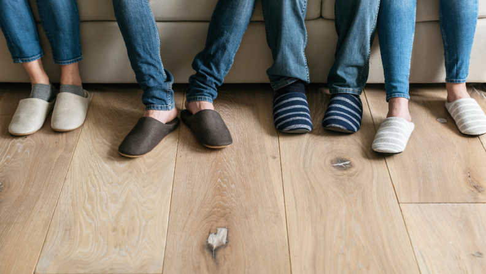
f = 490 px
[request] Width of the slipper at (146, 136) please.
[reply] Around 0.11 m.
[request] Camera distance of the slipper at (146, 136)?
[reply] Around 1.78 m.
